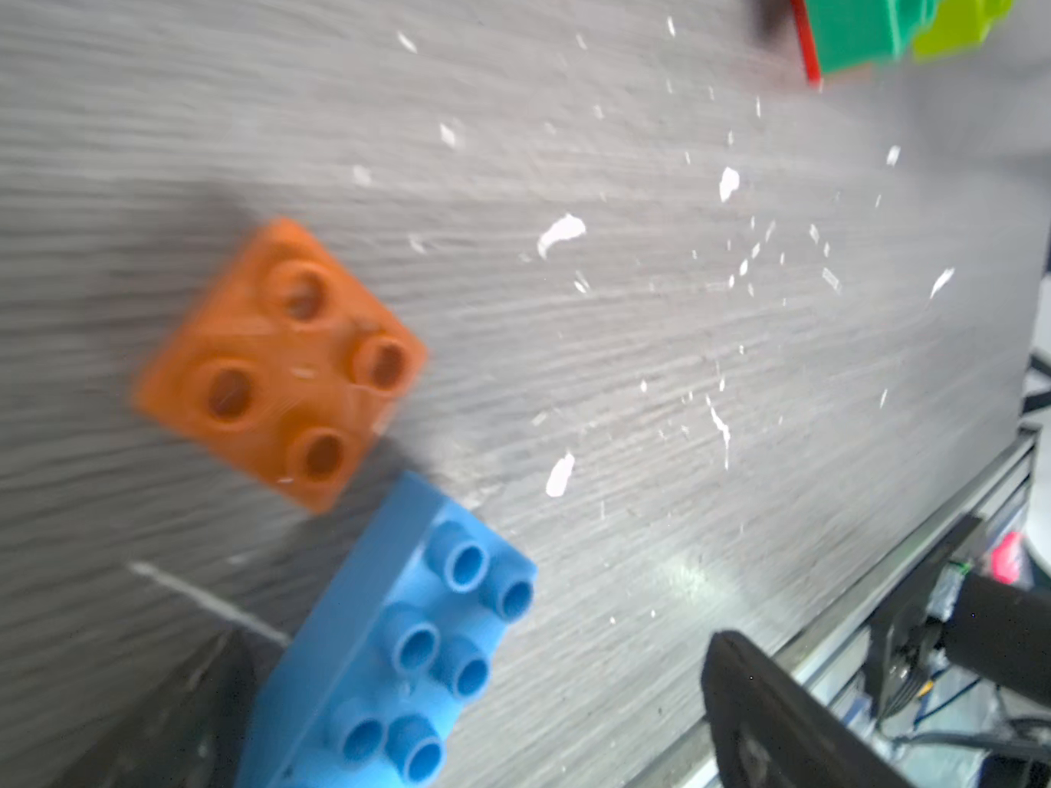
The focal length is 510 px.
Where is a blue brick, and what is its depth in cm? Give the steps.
Position in the image: (379, 676)
Edge pixels: (292, 643), (448, 736)
Apparent size = sqrt((448 - 292)^2 + (736 - 643)^2) = 182 px
True size ≈ 3.4 cm
Distance = focal length * true size / apparent size = 510 * 3.4 / 182 = 9.5 cm
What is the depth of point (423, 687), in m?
0.095
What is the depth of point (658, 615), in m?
0.176
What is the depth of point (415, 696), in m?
0.094
